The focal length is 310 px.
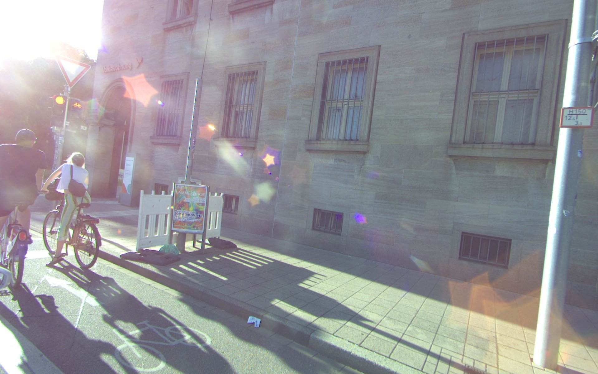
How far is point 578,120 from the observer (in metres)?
3.03

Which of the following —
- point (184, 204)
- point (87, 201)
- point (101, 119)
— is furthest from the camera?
point (101, 119)

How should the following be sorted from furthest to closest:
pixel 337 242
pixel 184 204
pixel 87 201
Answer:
pixel 337 242 > pixel 184 204 > pixel 87 201

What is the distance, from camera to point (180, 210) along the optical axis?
18.9 feet

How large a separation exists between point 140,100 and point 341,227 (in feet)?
31.2

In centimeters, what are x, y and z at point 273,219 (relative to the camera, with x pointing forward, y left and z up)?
(840, 73, -62)

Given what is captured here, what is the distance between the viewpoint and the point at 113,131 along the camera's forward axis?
14.1 m

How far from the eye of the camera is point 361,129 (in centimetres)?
720

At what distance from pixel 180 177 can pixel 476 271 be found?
29.7ft

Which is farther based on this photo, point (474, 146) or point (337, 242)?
point (337, 242)

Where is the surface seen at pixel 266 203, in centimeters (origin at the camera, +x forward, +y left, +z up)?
(855, 95, -22)

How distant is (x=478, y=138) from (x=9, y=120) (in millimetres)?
43058

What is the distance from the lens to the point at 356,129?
7.66 meters

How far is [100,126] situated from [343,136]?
38.0 ft

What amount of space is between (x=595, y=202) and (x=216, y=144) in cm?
889

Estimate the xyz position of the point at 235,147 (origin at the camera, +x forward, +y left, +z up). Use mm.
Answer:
(9188, 1944, 1373)

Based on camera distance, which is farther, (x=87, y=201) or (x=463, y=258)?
(x=463, y=258)

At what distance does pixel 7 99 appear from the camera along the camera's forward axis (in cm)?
3185

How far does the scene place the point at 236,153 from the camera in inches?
364

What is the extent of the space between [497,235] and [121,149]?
50.6 ft

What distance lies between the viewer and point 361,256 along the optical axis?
7.05m

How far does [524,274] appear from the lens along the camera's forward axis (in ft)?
18.0
